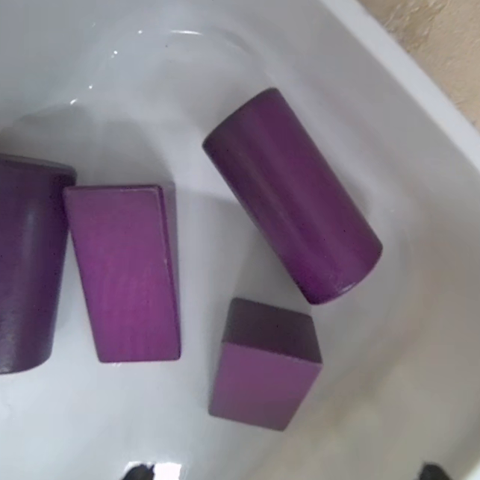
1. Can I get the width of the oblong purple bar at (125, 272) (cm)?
2.9 centimetres
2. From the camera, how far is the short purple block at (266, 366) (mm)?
148 millimetres
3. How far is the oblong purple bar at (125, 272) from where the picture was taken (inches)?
6.2 inches
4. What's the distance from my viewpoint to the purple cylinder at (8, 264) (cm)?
14.6 centimetres
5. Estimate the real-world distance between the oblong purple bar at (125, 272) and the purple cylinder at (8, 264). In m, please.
0.032 metres
